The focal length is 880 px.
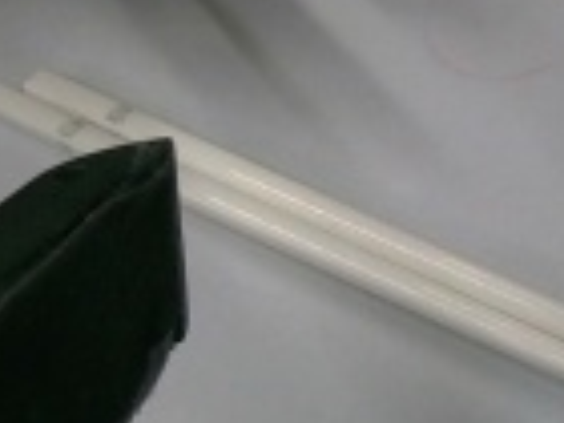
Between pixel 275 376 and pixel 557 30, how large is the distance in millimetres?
97

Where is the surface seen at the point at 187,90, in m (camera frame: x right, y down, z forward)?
(-0.021, -0.029, 0.217)

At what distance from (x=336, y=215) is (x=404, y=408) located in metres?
0.043

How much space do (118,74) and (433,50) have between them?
79mm

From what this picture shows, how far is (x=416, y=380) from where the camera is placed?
15.6 cm

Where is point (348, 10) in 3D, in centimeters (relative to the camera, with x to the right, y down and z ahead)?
(1.6, -5.0, 21.6)

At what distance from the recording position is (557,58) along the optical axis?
186 mm

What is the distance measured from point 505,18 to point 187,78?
0.078 meters

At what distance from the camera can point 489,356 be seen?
154 millimetres

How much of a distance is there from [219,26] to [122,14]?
0.097 feet

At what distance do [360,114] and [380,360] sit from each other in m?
0.059

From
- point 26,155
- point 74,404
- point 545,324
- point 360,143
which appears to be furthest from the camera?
point 26,155

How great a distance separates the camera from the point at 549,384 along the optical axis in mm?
147

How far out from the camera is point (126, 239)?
78 mm

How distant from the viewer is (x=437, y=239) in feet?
0.564

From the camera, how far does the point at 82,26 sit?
24.4 cm

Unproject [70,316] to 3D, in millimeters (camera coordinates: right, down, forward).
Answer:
(-15, 8, 75)

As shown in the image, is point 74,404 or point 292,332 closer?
point 74,404

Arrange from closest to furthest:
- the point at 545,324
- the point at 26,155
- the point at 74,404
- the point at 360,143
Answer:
1. the point at 74,404
2. the point at 545,324
3. the point at 360,143
4. the point at 26,155

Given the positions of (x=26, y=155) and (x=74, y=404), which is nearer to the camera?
(x=74, y=404)

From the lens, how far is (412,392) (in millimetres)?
155

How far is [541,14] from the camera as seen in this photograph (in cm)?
19.5

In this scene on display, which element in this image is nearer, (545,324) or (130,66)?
(545,324)
